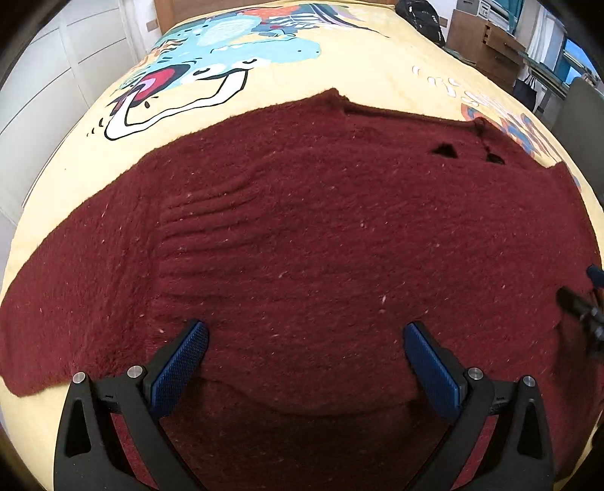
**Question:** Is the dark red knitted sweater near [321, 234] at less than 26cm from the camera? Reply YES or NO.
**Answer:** YES

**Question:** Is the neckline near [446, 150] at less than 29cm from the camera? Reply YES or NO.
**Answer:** YES

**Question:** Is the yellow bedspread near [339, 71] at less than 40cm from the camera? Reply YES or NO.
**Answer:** YES

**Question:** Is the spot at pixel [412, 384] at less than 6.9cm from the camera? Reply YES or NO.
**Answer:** NO

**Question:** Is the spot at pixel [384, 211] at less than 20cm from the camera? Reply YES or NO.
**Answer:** YES

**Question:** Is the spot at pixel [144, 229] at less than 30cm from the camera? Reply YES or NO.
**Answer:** YES

